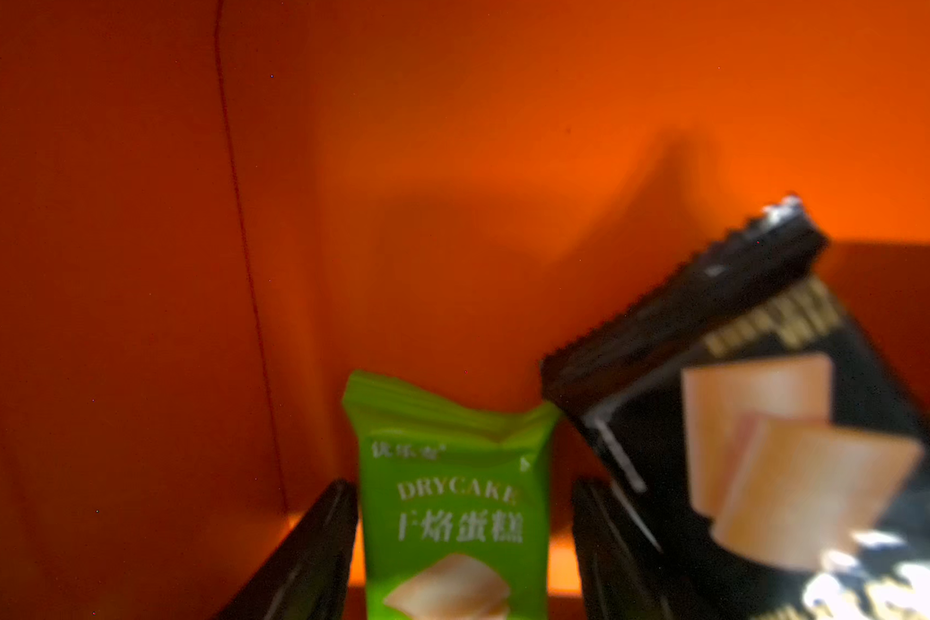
the green packet at 451,531 lateral displacement (m)	left: 0.004
